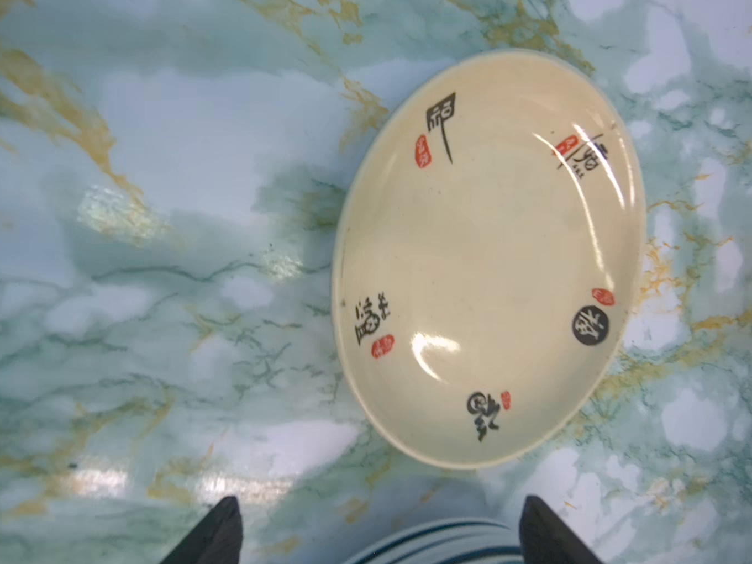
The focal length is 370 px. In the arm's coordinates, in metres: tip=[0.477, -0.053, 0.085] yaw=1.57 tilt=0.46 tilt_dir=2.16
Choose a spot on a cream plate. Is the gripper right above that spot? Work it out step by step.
Cream plate: pixel (485, 259)
Going straight down, the gripper lands at: (311, 401)
Offset right in the image ~ 0.083 m
Offset up in the image ~ 0.053 m
Image right, in the arm's axes = (cos(yaw), sin(yaw)) = (cos(1.57), sin(1.57)) = (0.001, 1.000)
Image up, in the arm's axes = (-sin(yaw), cos(yaw)) = (-1.000, 0.001)
Move = offset right * image right + offset up * image up = 0.083 * (0.001, 1.000) + 0.053 * (-1.000, 0.001) = (-0.053, 0.083) m
Target = tip + move = (0.477, -0.053) + (-0.053, 0.083) = (0.424, 0.030) m
Distance to move = sqrt((-0.053)**2 + 0.083**2) = 0.098 m
Lined up (within 0.02 m)? 0.098 >= 0.02, so no
